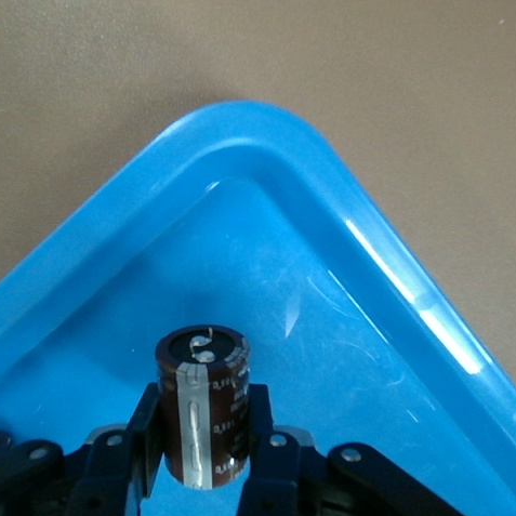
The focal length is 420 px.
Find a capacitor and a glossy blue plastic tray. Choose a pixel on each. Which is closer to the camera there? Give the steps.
Capacitor: at (201, 359), depth ≈ 12.8 cm
Glossy blue plastic tray: at (237, 224), depth ≈ 16.4 cm
Depths: 12.8 < 16.4
Closer to the camera: capacitor
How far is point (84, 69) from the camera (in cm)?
15.3
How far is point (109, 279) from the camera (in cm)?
16.6
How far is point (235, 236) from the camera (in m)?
0.165
